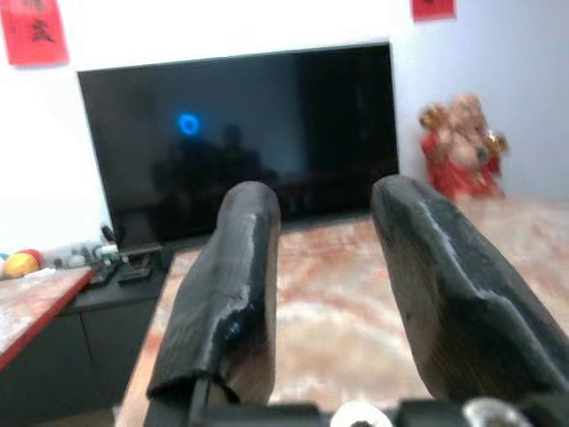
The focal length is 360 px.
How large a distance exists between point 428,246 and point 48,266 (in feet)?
4.903

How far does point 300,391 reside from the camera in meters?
0.327

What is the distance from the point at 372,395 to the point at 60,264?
4.278ft

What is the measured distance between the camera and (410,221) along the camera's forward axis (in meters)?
0.076

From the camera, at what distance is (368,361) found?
35.7 centimetres

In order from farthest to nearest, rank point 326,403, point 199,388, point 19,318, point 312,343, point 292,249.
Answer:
1. point 292,249
2. point 19,318
3. point 312,343
4. point 326,403
5. point 199,388

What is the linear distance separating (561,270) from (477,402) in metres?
0.568

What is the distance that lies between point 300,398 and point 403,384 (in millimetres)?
93

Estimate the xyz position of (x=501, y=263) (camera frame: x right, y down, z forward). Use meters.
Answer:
(0.040, 0.010, 0.065)

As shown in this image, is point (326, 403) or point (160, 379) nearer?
point (160, 379)

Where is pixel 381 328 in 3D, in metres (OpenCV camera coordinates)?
(0.112, 0.136, 0.410)

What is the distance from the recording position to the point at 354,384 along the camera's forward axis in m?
0.328

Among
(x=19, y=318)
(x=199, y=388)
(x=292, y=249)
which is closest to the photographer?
(x=199, y=388)

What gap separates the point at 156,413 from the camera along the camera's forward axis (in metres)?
0.060

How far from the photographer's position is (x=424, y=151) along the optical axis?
1351mm

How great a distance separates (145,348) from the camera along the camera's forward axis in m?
0.438

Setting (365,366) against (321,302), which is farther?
(321,302)

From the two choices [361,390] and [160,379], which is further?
[361,390]

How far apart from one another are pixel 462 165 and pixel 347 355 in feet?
3.772

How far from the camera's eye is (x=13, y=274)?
1192 millimetres

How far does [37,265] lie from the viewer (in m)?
1.267

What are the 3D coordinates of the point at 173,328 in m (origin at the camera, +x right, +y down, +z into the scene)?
(-0.021, 0.023, 0.069)

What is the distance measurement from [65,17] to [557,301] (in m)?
1.471
